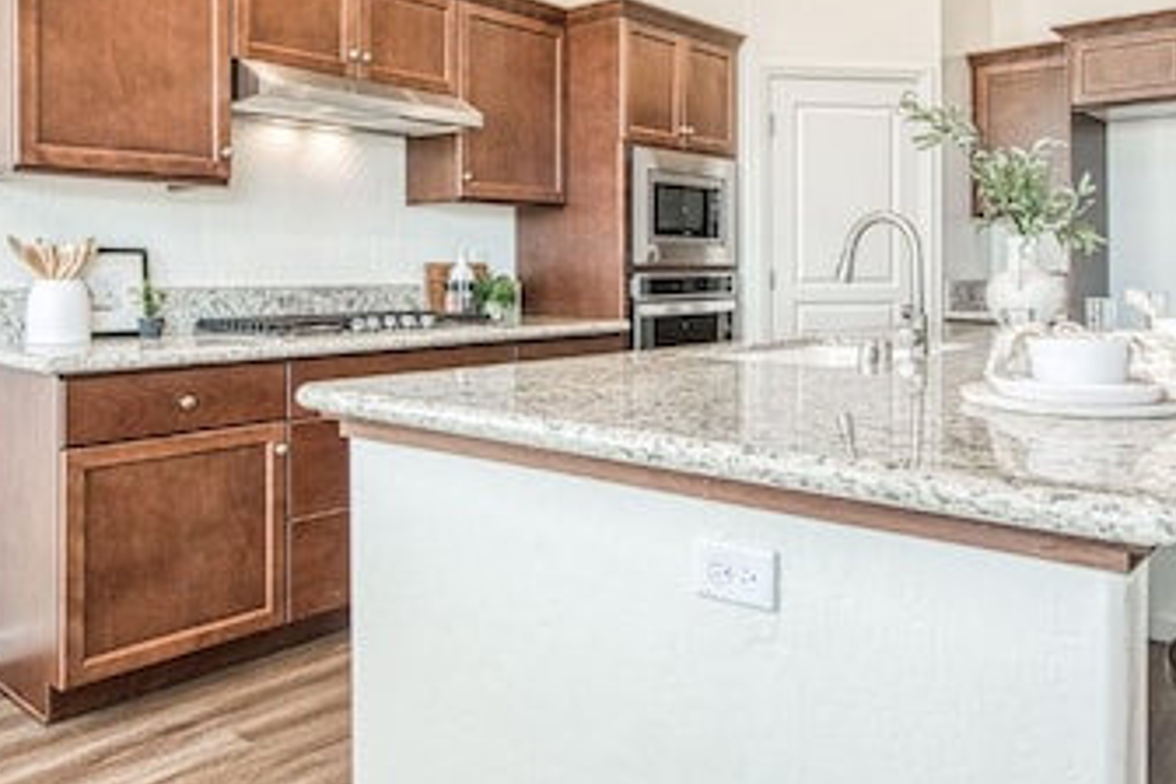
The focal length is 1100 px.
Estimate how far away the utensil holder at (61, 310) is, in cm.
301.0
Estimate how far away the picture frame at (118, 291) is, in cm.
335.4
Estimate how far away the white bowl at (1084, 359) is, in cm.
161.7
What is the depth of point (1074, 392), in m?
1.588
